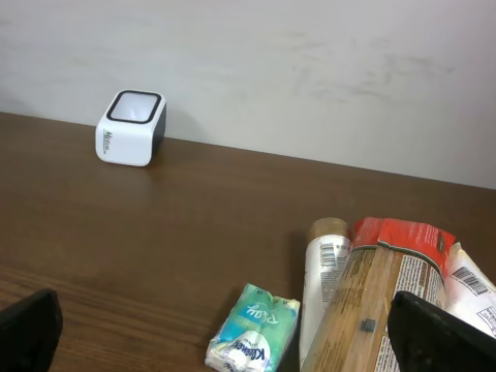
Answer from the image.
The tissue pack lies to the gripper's right.
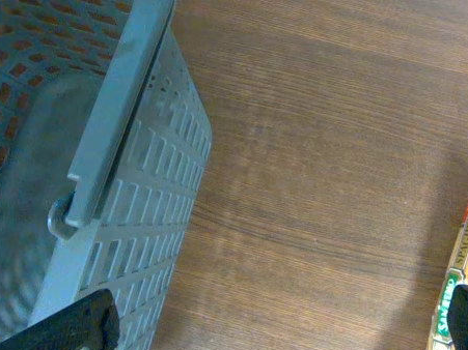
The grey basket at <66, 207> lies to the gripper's left.
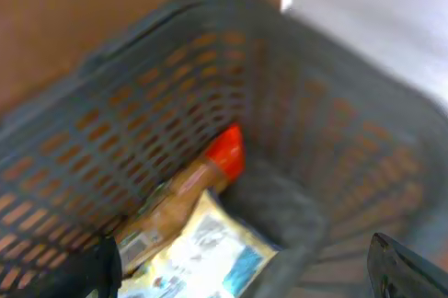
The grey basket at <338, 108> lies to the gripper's right.
